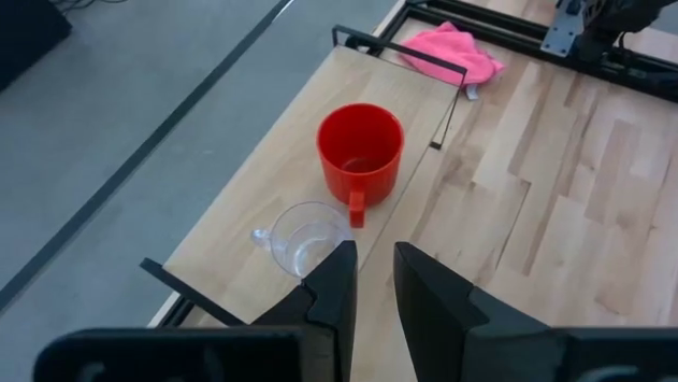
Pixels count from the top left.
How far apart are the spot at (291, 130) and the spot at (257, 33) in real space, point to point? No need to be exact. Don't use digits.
One hundred seventy-nine centimetres.
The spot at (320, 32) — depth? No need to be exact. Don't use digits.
One hundred ninety-seven centimetres.
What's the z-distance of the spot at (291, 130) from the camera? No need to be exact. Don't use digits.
Forty-seven centimetres.
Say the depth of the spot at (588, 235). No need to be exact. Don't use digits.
Fifty-two centimetres.
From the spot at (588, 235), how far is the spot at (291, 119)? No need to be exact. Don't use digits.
Forty-eight centimetres.
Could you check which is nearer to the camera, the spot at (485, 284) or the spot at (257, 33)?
The spot at (485, 284).
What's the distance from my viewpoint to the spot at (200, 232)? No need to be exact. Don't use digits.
Forty-one centimetres.
